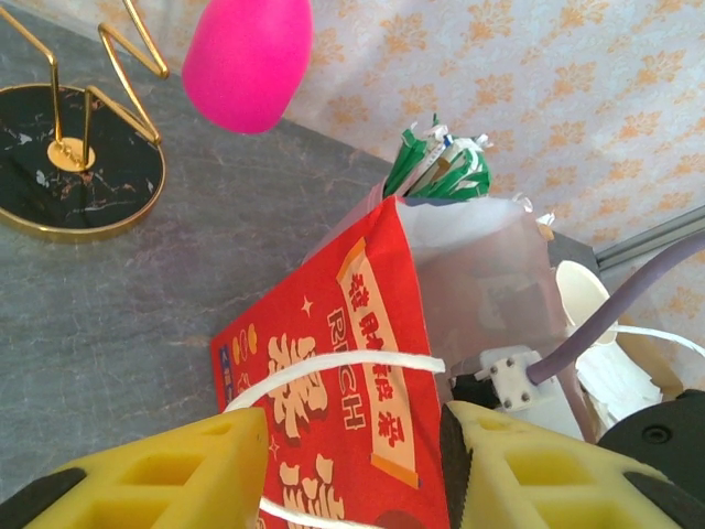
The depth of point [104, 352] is 34.9 cm.
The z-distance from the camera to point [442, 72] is 52.5 cm.
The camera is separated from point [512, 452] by 6.9 cm.
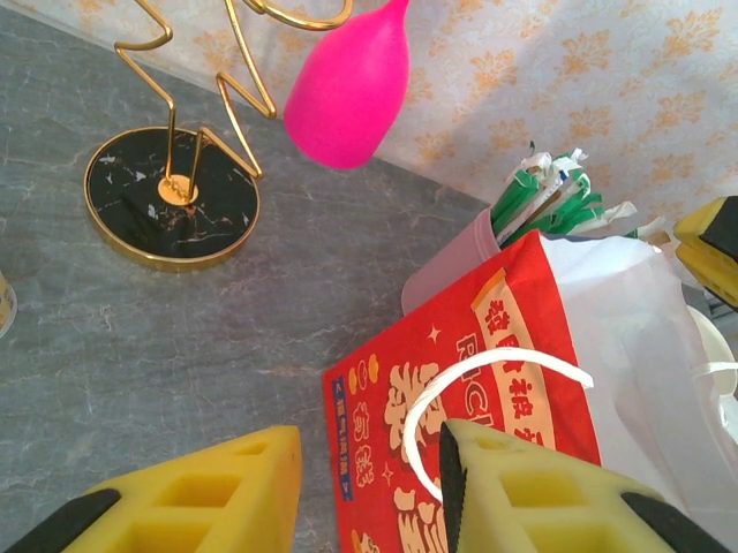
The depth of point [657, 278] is 26.9 cm.
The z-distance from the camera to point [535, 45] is 47.5 cm.
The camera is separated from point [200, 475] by 7.1 cm.
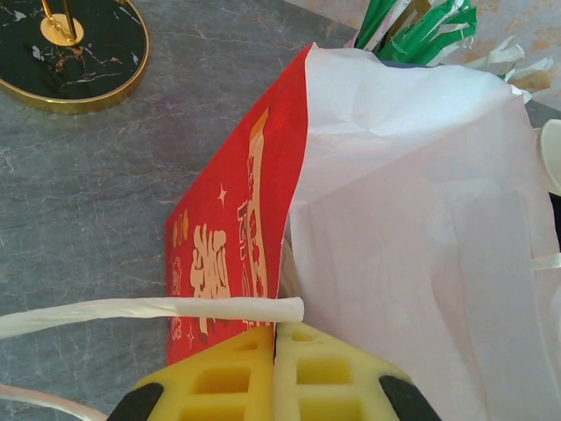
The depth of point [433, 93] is 14.9 cm.
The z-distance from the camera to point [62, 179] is 31.4 cm.
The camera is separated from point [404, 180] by 18.7 cm.
